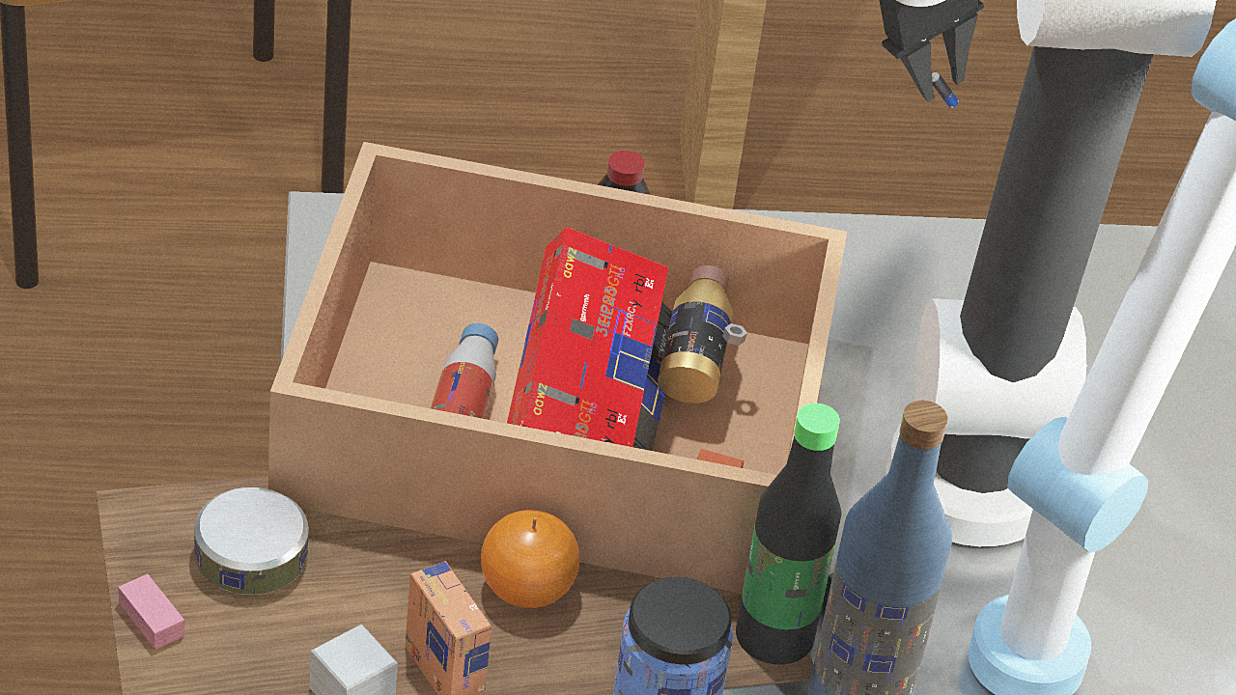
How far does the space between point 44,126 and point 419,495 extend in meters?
1.75

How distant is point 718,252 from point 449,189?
226 mm

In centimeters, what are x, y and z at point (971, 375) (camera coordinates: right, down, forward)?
(26.6, 2.1, 223.6)

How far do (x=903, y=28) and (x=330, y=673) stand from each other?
765mm

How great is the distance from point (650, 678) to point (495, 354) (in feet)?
1.35

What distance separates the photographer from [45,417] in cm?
347.9

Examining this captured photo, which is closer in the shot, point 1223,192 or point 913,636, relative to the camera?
point 1223,192

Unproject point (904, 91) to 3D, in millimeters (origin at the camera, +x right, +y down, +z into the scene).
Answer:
(393, -352, 4082)

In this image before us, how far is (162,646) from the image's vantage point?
217.8 centimetres

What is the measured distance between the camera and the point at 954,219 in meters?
2.62

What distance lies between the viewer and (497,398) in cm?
239.4

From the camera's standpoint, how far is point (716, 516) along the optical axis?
221.8 centimetres

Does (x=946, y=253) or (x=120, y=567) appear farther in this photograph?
(x=946, y=253)

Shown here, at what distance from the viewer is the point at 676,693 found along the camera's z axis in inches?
83.21

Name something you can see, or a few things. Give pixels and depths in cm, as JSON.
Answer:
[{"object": "block", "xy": [151, 611], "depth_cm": 217.7}]

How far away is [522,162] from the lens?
389.5 centimetres

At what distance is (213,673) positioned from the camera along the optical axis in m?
2.16

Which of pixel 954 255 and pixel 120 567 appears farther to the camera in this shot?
pixel 954 255
